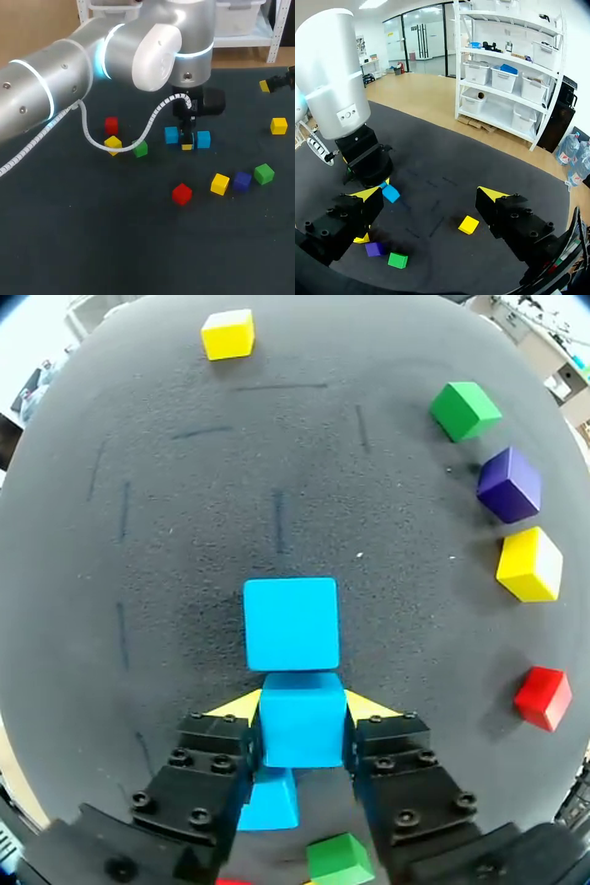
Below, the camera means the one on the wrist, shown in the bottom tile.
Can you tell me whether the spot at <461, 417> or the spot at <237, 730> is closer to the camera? The spot at <237, 730>.
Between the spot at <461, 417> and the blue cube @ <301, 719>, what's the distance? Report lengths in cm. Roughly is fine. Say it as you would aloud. Seventeen centimetres.
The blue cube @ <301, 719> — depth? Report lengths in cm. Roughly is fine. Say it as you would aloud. Eight centimetres.
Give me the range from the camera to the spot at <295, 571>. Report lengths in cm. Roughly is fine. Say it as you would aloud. Eleven centimetres.
